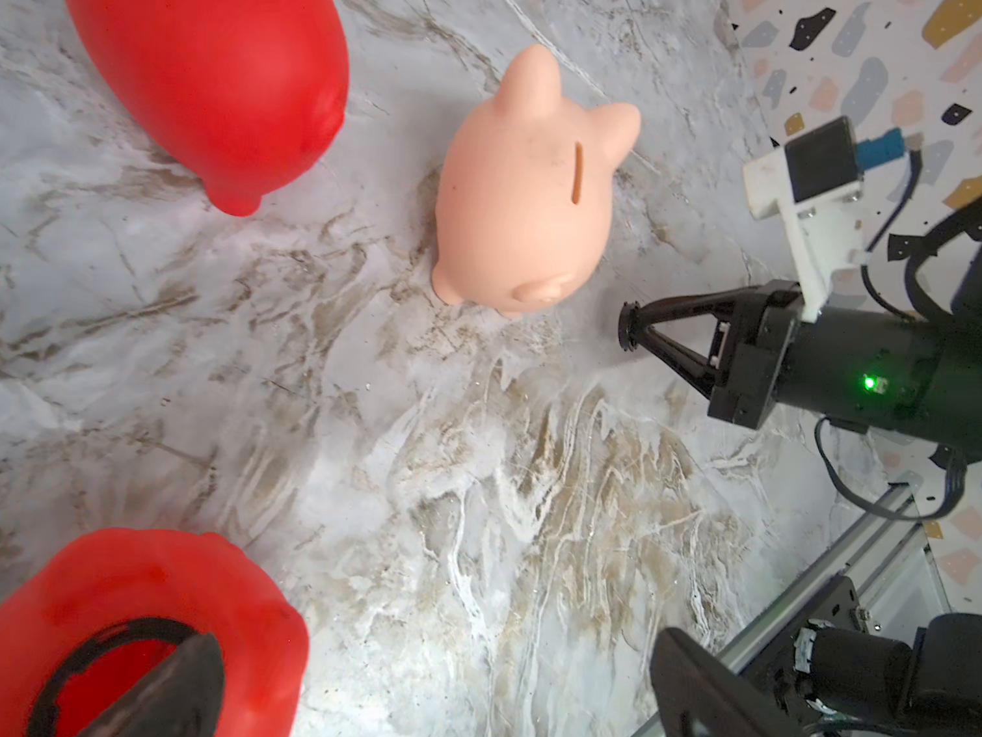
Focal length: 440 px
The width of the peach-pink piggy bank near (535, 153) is 9.4 centimetres.
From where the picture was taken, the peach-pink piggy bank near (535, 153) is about 21.7 centimetres away.
